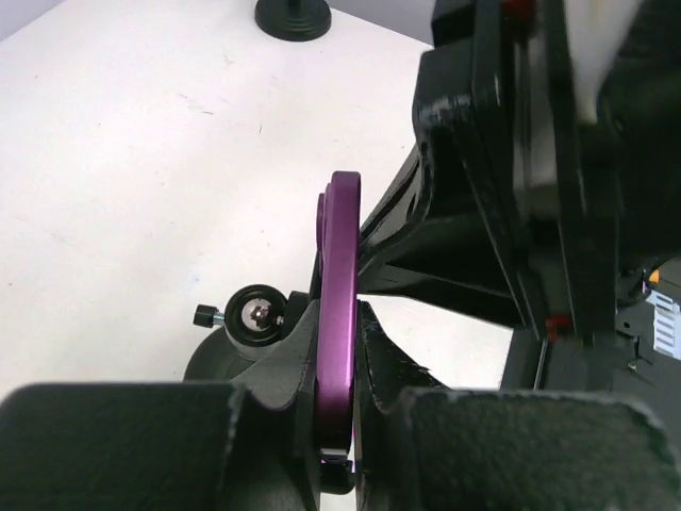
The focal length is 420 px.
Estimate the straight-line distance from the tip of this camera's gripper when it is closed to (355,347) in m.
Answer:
0.05

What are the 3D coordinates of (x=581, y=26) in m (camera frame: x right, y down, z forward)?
(0.041, -0.040, 0.070)

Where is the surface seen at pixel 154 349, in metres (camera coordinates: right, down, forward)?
(-0.161, 0.075, 0.356)

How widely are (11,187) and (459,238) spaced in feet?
1.53

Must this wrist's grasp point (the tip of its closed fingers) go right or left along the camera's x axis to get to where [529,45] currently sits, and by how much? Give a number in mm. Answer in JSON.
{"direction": "right", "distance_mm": 37}

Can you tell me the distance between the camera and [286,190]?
17.34 inches

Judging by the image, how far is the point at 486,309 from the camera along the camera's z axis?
0.497ft

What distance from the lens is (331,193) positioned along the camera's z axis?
11.2 cm

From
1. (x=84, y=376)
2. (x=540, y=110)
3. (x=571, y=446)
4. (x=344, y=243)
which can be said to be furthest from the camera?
(x=84, y=376)

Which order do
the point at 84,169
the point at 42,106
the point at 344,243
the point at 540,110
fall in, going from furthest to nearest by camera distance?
the point at 42,106 > the point at 84,169 > the point at 344,243 > the point at 540,110

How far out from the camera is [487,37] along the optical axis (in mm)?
85

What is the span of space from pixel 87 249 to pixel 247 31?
0.35 meters

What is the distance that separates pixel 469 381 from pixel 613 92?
13.22 inches

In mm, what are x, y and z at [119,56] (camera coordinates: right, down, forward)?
(-272, -250, 503)

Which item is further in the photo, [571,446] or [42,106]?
[42,106]

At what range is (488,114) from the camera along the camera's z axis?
0.08 m

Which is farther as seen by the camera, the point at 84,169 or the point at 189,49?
the point at 189,49

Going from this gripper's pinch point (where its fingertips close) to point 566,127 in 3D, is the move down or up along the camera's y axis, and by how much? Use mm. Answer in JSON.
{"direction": "up", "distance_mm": 42}

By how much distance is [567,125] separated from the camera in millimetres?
75

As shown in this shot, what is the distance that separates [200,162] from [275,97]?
126 millimetres

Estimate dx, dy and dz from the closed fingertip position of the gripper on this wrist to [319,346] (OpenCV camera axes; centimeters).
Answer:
(-0.3, 0.2, -5.7)

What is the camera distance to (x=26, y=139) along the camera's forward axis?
1.434 feet

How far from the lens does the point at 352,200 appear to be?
0.11 metres

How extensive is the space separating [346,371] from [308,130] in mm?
428

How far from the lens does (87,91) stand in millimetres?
475

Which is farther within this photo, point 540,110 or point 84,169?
point 84,169

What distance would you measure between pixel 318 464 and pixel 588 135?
8.5 cm
